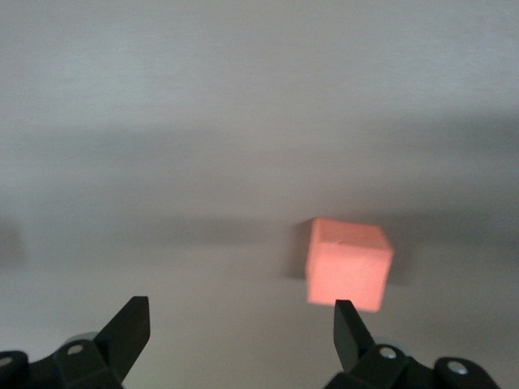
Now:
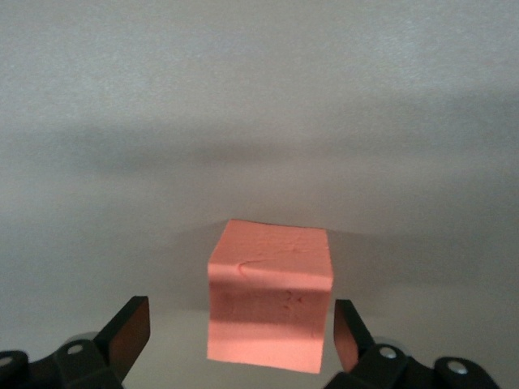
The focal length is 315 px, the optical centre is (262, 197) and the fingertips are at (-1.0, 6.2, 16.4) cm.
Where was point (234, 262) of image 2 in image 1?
[336, 242]
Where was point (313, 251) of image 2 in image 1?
[375, 238]
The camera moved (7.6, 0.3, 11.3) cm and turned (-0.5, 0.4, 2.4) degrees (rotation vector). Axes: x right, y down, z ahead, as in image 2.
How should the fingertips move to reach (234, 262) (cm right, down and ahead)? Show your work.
Match in image 1: (336, 242)
Lens distortion: small
Without the rotation = (336, 242) rotated by (0.5, -0.4, -2.4) degrees = (335, 236)
Disparity in x = 335 - 234 = 101 px
Pixels from centre = 335 - 262 = 73 px
Depth = (focal length * move right - pixels from centre * move ahead) / disparity = (315 * 7.6 - 73 * 11.3) / 101 = (2394 - 824.9) / 101 = 1569.1 / 101 = 15.5 cm
Right of the camera = (x - centre x) * depth / focal length = (234 - 262) * 15.5 / 315 = -1.4 cm
Down from the camera = (y - centre y) * depth / focal length = (262 - 197) * 15.5 / 315 = 3.2 cm
From the fingertips = (right, down, depth) - fingertips = (-1.4, 3.2, 15.5) - (-1.0, 6.2, 16.4) = (-0.4, -3.0, -0.9) cm
Between the fingers? no
